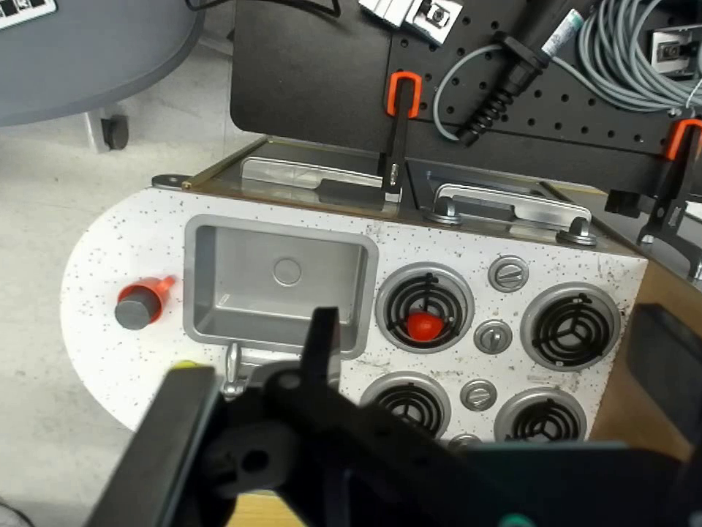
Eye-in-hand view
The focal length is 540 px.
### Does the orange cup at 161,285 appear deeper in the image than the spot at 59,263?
No.

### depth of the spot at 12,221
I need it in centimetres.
131.6 cm.

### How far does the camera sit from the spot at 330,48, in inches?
18.6 in.

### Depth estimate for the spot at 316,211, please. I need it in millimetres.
678 mm.

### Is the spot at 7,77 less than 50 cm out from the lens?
No.

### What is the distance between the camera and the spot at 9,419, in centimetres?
152.7 cm.

